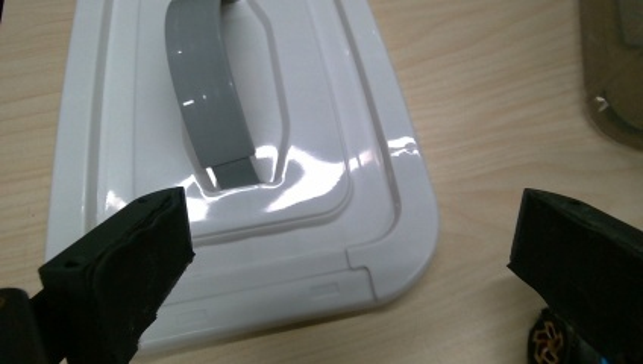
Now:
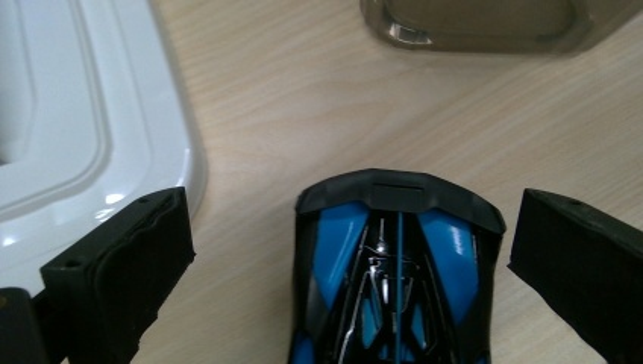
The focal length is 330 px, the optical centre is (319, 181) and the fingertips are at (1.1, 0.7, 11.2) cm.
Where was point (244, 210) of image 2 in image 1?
[471, 274]
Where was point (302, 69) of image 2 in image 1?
[522, 145]
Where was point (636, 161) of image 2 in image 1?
out of view
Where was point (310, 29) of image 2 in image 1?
[528, 106]
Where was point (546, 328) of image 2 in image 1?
out of view
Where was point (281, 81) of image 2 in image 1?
[503, 152]
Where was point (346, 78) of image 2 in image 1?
[566, 163]
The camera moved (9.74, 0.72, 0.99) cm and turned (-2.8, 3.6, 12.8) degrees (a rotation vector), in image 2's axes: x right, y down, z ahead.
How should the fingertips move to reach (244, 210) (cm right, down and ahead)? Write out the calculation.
Same point in image 1: (471, 274)
Lens distortion: small
Corrected for the turn = (471, 274) rotated by (2.8, -3.6, -12.8) degrees = (460, 222)
Shift in x = 460 - 244 = 216 px
Pixels from centre = 460 - 319 = 141 px
Depth = (focal length · move right - pixels from centre · move ahead) / shift = (330 · 9.74 - 141 · 0.99) / 216 = (3214.2 - 139.59) / 216 = 3074.61 / 216 = 14.2 cm
Right of the camera = (x - centre x) · depth / focal length = (244 - 319) · 14.2 / 330 = -3.2 cm
Down from the camera = (y - centre y) · depth / focal length = (210 - 181) · 14.2 / 330 = 1.2 cm
From the fingertips = (right, down, depth) - fingertips = (-3.2, 1.2, 14.2) - (1.1, 0.7, 11.2) = (-4.3, 0.5, 3.0) cm
Between the fingers? no
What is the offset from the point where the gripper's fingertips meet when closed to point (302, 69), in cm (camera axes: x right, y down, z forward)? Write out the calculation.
Same point in image 1: (522, 145)
Lens distortion: small
Corrected for the turn = (522, 145) rotated by (2.8, -3.6, -12.8) degrees = (482, 89)
Shift in x = 482 - 302 = 180 px
Pixels from centre = 482 - 319 = 163 px
Depth = (focal length · move right - pixels from centre · move ahead) / shift = (330 · 9.74 - 163 · 0.99) / 180 = (3214.2 - 161.37) / 180 = 3052.83 / 180 = 17.0 cm
Right of the camera = (x - centre x) · depth / focal length = (302 - 319) · 17.0 / 330 = -0.9 cm
Down from the camera = (y - centre y) · depth / focal length = (69 - 181) · 17.0 / 330 = -5.8 cm
From the fingertips = (right, down, depth) - fingertips = (-0.9, -5.8, 17.0) - (1.1, 0.7, 11.2) = (-2.0, -6.5, 5.8) cm
Between the fingers? no
